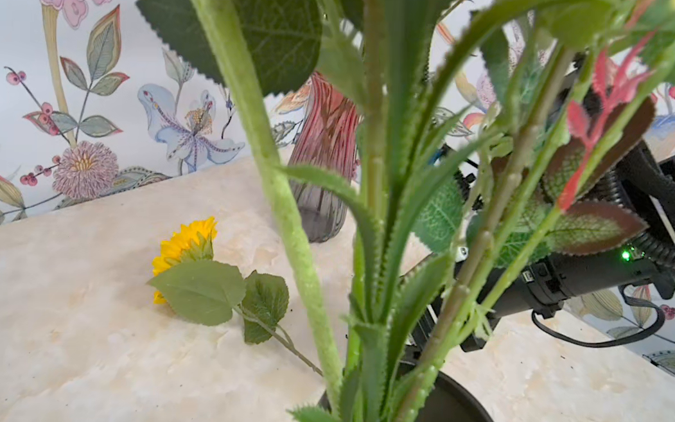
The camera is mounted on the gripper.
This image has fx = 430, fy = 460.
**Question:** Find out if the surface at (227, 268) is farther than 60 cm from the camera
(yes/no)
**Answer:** No.

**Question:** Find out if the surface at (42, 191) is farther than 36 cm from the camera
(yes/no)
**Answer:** Yes.

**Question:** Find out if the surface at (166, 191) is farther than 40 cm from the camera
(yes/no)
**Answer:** Yes.

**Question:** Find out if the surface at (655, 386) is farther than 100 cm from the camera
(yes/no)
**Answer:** No.

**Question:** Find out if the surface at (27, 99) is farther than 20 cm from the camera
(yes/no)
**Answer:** Yes.

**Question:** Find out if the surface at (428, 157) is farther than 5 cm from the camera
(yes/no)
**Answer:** Yes.

